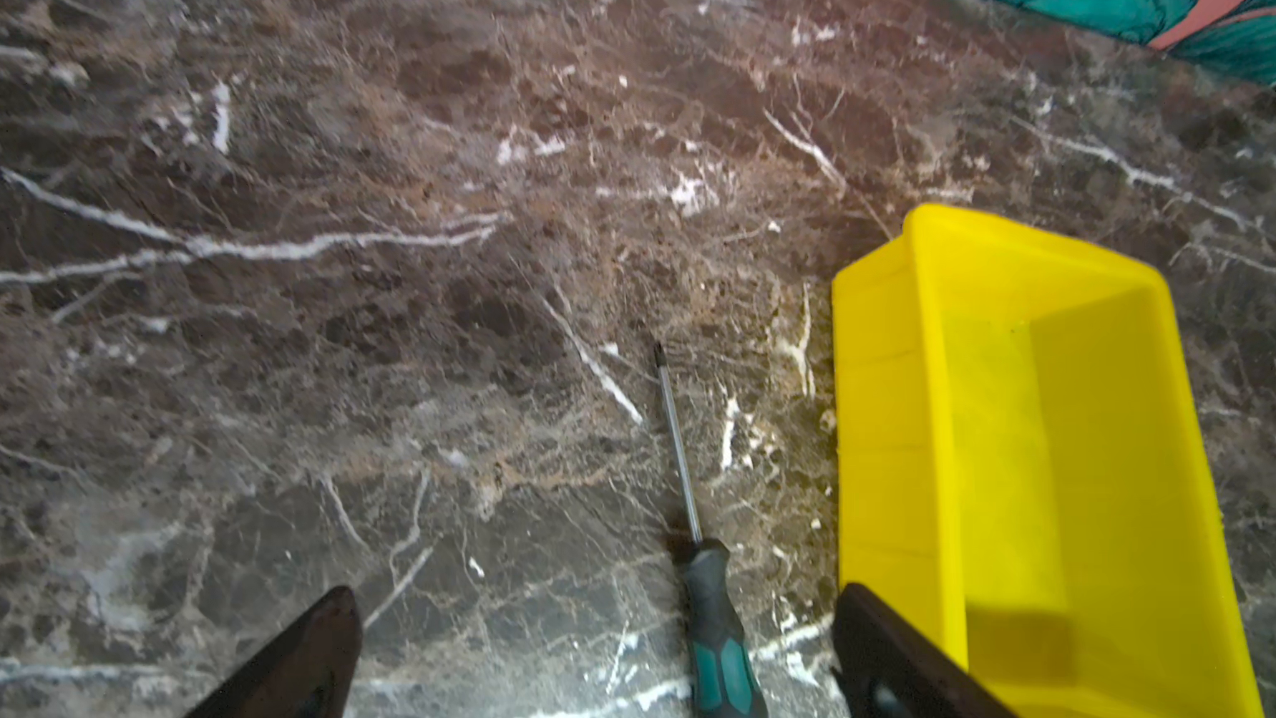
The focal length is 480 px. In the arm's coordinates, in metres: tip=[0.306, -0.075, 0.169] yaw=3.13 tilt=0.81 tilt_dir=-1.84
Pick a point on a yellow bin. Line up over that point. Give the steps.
Yellow bin: pixel (879, 442)
Going straight down, the gripper lands at: (520, 547)
Gap right in the image: about 0.180 m
Gap up in the image: about 0.046 m
Image right, in the arm's axes = (cos(yaw), sin(yaw)) = (cos(3.13), sin(3.13)) = (-1.000, 0.012)
Image up, in the arm's axes = (-sin(yaw), cos(yaw)) = (-0.012, -1.000)
Move = gap right * image right + gap up * image up = 0.180 * (-1.000, 0.012) + 0.046 * (-0.012, -1.000) = (-0.181, -0.044) m
Target = tip + move = (0.306, -0.075) + (-0.181, -0.044) = (0.125, -0.119) m
Distance to move = sqrt((-0.181)^2 + (-0.044)^2) = 0.186 m
Lined up already (within 0.02 m)? 0.186 >= 0.02, so no
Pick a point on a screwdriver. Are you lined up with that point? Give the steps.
Screwdriver: pixel (718, 656)
Going straight down, the gripper lands at: (520, 547)
Gap right in the image: about 0.089 m
Gap up in the image: about -0.044 m
Image right, in the arm's axes = (cos(yaw), sin(yaw)) = (cos(3.13), sin(3.13)) = (-1.000, 0.012)
Image up, in the arm's axes = (-sin(yaw), cos(yaw)) = (-0.012, -1.000)
Move = gap right * image right + gap up * image up = 0.089 * (-1.000, 0.012) + (-0.044) * (-0.012, -1.000) = (-0.088, 0.045) m
Target = tip + move = (0.306, -0.075) + (-0.088, 0.045) = (0.218, -0.030) m
Distance to move = sqrt((-0.088)^2 + 0.045^2) = 0.099 m
Lined up (within 0.02 m)? 0.099 >= 0.02, so no
